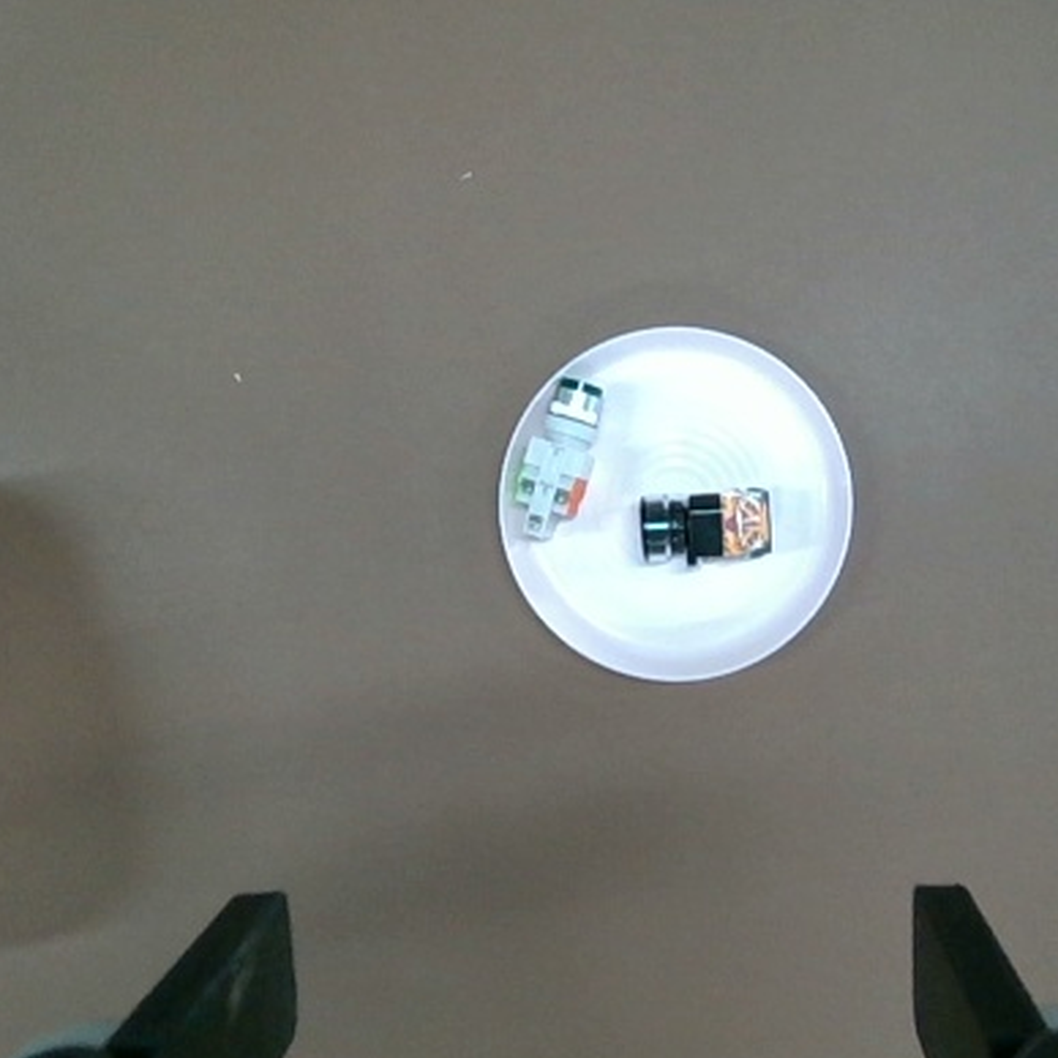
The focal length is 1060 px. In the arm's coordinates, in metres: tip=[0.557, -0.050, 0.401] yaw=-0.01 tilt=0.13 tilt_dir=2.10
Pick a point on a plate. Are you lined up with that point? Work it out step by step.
Plate: at (672, 636)
Spot straight below the gripper: (697, 635)
Offset right in the picture ≈ -0.013 m
Offset up in the picture ≈ -0.001 m
Picture right, in the arm's axes = (cos(yaw), sin(yaw)) = (cos(-0.01), sin(-0.01)) = (1.000, -0.010)
Picture up, in the arm's axes = (-sin(yaw), cos(yaw)) = (0.010, 1.000)
Move = offset right · picture right + offset up · picture up = -0.013 · (1.000, -0.010) + (-0.001) · (0.010, 1.000) = (-0.013, -0.001) m
Target = tip + move = (0.557, -0.050) + (-0.013, -0.001) = (0.544, -0.051) m
Length of the move = √((-0.013)² + (-0.001)²) = 0.013 m
Lined up (within 0.02 m)? 0.013 < 0.02, so yes
